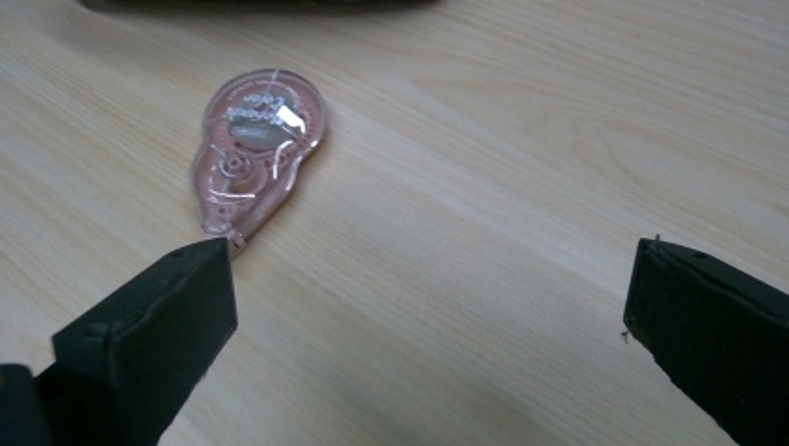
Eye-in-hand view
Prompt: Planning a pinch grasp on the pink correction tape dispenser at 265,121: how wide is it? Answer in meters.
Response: roughly 0.043 meters

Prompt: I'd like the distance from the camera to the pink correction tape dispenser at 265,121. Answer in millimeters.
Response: The depth is 166 millimeters.

